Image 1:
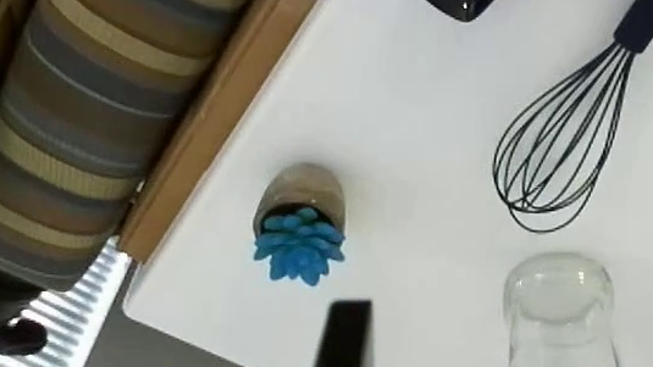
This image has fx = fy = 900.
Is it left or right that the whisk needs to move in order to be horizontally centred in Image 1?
Left.
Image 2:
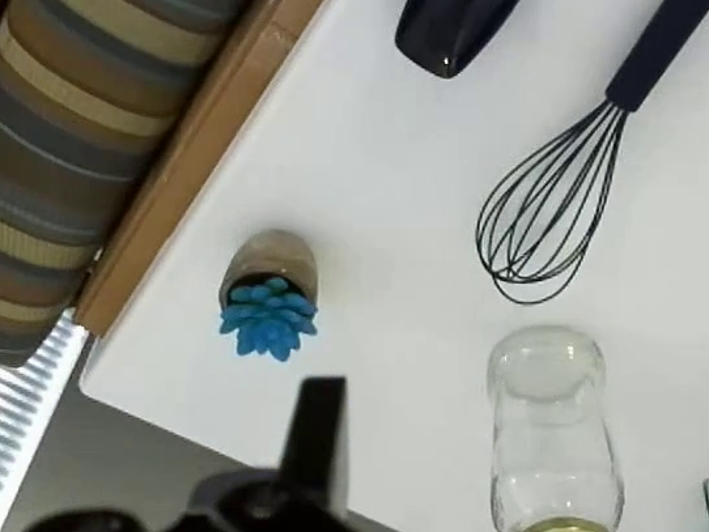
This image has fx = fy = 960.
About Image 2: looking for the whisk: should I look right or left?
Right.
